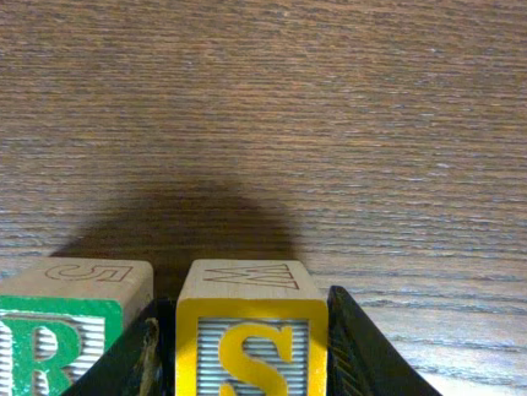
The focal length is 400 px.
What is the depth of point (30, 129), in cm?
10.7
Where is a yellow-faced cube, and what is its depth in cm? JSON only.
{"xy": [253, 305], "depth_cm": 7.8}
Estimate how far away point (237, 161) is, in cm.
10.8
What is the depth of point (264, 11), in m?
0.107
